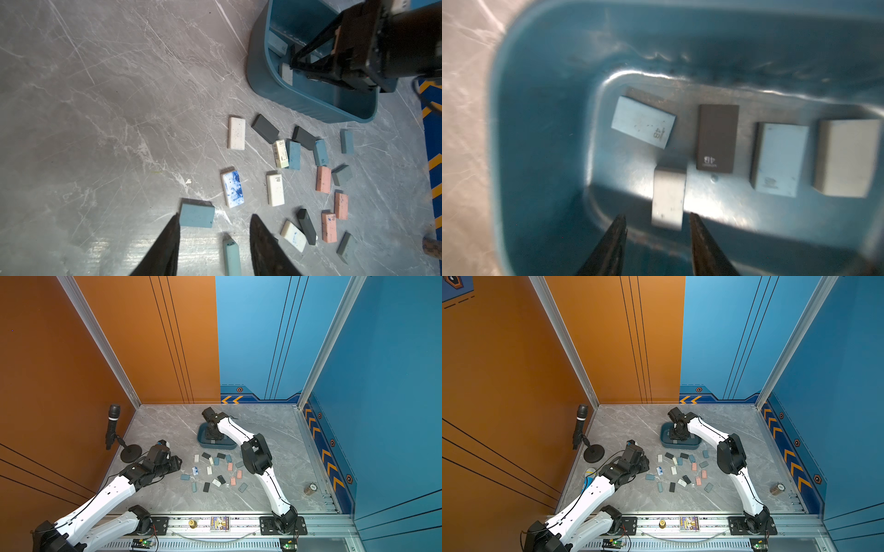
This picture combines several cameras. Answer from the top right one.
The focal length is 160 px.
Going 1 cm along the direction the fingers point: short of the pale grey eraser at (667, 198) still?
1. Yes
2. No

1

